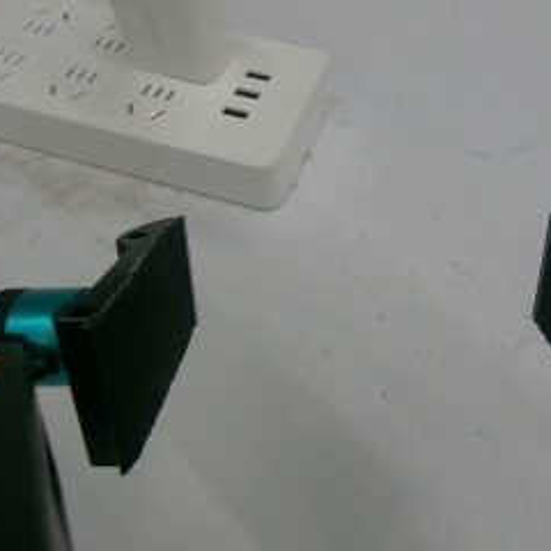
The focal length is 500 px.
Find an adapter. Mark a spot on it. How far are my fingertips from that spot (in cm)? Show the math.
Where the fingertips would meet: at (364, 304), depth ≈ 11.2 cm
Adapter: at (175, 35), depth ≈ 22.3 cm
Ahead = object depth - fingertip depth = 22.3 - 11.2 = 11.1 cm
Right of the fingertips ≈ -7.6 cm
Down from the fingertips ≈ -11.4 cm
Straight-line distance = sqrt(ahead^2 + right^2 + down^2) = sqrt(11.1^2 + (-7.6)^2 + (-11.4)^2) = 17.6 cm
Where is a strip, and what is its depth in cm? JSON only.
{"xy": [115, 104], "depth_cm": 23.2}
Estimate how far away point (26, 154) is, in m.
0.255
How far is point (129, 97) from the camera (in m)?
0.235
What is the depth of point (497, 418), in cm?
18.8
